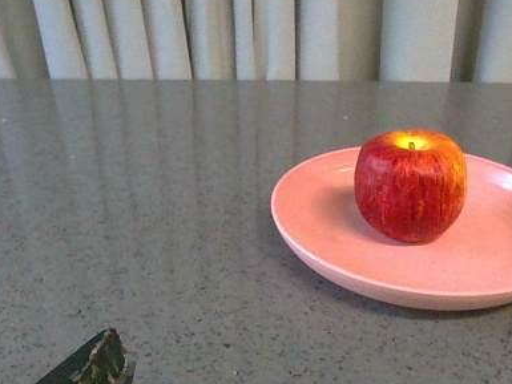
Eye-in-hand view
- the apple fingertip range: 222 millimetres
